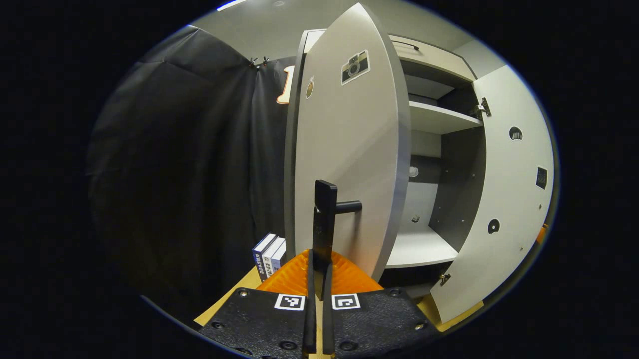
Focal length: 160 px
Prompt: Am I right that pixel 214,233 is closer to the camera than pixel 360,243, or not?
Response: no

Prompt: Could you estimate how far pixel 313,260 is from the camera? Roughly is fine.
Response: ~123 millimeters

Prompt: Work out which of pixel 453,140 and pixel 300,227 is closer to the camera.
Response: pixel 300,227

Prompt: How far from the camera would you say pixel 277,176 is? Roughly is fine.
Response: ~764 millimeters

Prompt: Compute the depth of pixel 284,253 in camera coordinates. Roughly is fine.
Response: ~518 millimeters

